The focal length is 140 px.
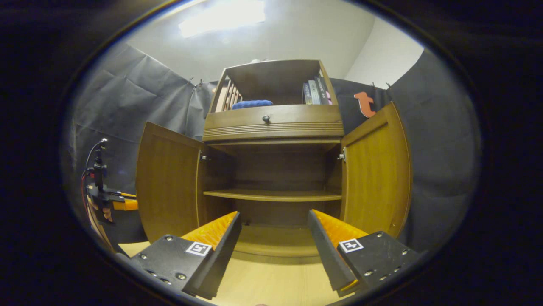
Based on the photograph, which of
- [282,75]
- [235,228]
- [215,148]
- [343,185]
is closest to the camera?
[235,228]

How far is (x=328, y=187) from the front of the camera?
644 mm

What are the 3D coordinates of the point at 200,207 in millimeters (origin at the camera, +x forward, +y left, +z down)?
(446, 285, 226)

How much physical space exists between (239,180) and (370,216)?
2.286ft

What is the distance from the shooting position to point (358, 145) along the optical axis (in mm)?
328

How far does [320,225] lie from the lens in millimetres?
108

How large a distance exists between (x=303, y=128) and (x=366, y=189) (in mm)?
301

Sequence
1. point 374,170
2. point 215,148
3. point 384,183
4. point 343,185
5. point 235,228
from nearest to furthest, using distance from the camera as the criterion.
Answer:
1. point 235,228
2. point 384,183
3. point 374,170
4. point 343,185
5. point 215,148

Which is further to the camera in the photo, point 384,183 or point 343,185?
point 343,185

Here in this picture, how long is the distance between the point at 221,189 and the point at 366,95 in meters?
1.36

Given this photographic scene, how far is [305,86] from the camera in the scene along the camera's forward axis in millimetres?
657

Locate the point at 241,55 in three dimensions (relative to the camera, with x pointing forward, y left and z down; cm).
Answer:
(151.2, 49.3, -179.9)

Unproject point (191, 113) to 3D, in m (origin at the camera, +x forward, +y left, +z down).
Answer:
(0.864, 0.627, -0.375)

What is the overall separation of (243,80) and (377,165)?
90.0 centimetres

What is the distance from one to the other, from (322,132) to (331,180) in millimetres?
284

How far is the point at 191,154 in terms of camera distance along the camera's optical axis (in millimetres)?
429

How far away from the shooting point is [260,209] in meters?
0.76

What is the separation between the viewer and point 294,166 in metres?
0.76

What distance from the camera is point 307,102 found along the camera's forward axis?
0.63 metres

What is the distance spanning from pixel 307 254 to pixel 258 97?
1148 millimetres

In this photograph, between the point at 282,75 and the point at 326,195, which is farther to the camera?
the point at 282,75

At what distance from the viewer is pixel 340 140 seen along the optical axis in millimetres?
449
